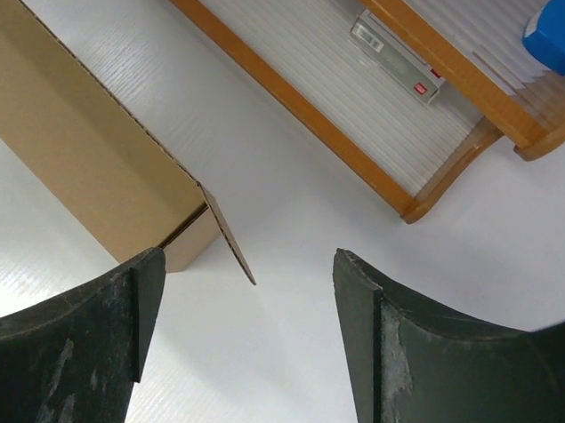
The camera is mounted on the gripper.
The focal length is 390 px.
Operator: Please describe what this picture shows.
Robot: A gripper's two dark fingers reach over a pale surface, with a long brown cardboard-like object on the left and a wood-framed rack holding a grey item and a blue item at the upper right.
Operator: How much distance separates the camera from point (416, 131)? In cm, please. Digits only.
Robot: 43.3
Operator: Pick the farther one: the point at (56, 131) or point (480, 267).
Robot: point (480, 267)
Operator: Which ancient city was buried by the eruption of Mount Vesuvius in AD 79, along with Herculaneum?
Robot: Pompeii
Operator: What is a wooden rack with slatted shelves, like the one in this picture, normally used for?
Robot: It is normally used for storing or displaying things.
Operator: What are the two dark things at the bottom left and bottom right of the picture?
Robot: They are the two fingers of the gripper.
